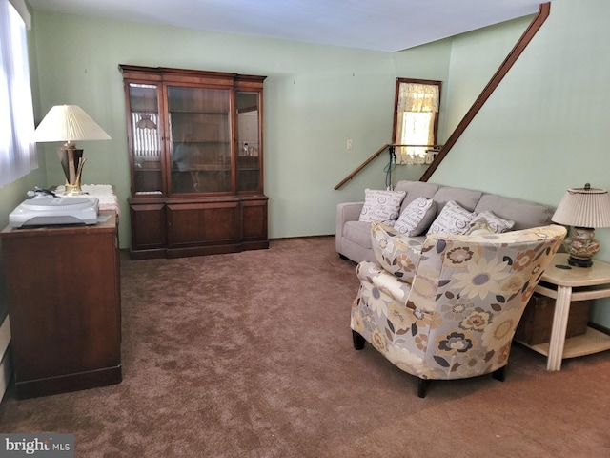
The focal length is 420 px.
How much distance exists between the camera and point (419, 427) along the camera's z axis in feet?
6.45

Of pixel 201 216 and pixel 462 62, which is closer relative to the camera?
pixel 201 216

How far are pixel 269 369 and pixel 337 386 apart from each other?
420 millimetres

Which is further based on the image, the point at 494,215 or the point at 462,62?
the point at 462,62

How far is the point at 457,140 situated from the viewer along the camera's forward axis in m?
4.21

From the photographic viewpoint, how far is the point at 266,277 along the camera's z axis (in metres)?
4.04

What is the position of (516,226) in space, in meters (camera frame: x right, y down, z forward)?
(1.58, -0.02, 3.15)

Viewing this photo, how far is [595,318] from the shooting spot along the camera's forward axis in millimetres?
2943

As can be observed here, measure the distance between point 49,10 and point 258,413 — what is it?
14.0ft

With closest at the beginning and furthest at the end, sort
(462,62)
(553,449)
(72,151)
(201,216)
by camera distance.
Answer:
(553,449) → (72,151) → (201,216) → (462,62)

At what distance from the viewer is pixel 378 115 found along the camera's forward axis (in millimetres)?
5695

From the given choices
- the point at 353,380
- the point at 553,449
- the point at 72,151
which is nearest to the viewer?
the point at 553,449

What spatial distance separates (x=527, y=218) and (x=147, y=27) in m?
4.15

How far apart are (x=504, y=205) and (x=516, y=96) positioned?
982mm

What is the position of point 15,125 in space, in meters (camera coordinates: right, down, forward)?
(-1.87, -0.67, 2.72)

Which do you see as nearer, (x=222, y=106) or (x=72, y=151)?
(x=72, y=151)

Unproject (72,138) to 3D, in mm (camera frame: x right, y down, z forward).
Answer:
(-1511, -586, 2742)

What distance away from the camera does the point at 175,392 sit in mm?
2201

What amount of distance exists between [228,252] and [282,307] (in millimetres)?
1705

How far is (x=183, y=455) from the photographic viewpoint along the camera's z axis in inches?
69.2

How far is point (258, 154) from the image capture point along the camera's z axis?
16.2 feet

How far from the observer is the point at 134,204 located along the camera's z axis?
438 centimetres

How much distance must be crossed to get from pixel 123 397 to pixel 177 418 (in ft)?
1.17
